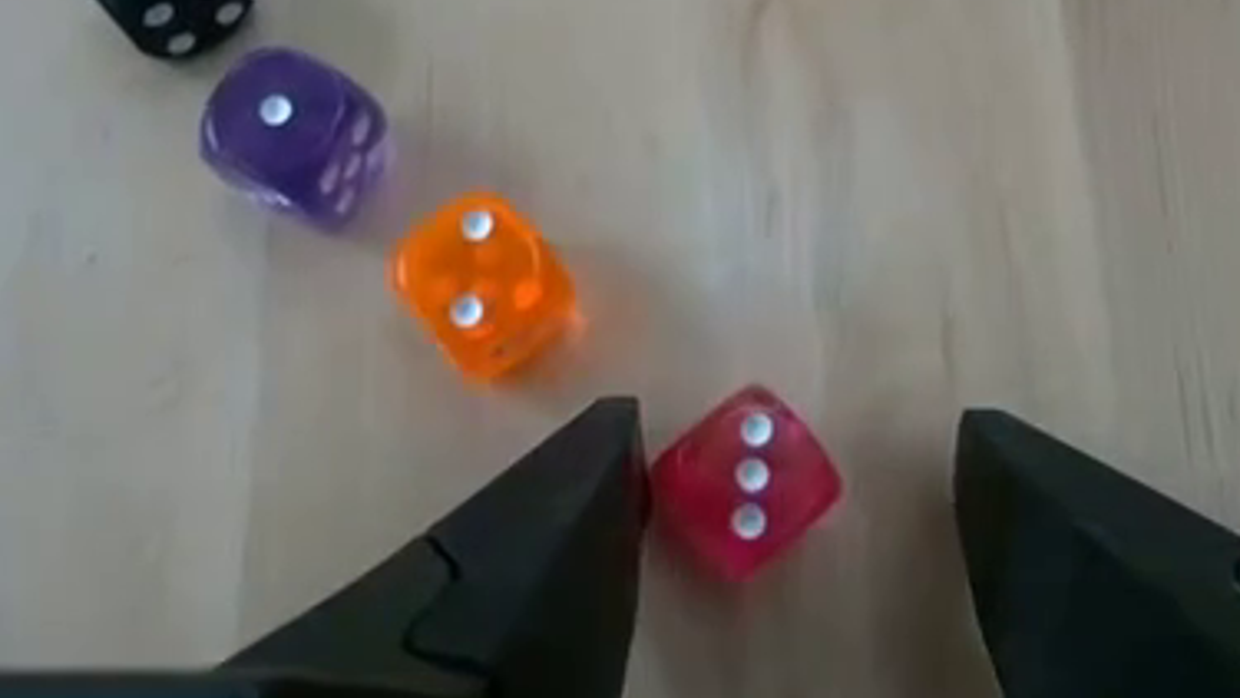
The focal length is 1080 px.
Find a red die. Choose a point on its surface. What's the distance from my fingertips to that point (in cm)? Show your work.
Where the fingertips would meet: pixel (807, 474), depth ≈ 11.0 cm
Red die: pixel (748, 481), depth ≈ 8.8 cm
Forward = object depth - fingertip depth = 8.8 - 11.0 = -2.2 cm
Right of the fingertips ≈ -0.7 cm
Down from the fingertips ≈ -0.3 cm
Total distance = sqrt(forward^2 + right^2 + down^2) = sqrt((-2.2)^2 + (-0.7)^2 + (-0.3)^2) = 2.3 cm
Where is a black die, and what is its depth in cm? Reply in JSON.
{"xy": [190, 8], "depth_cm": 9.9}
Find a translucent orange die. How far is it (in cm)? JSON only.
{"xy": [484, 282], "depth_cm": 9.3}
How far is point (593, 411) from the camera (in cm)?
8.9
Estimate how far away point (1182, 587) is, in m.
0.068
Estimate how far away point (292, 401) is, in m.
0.095
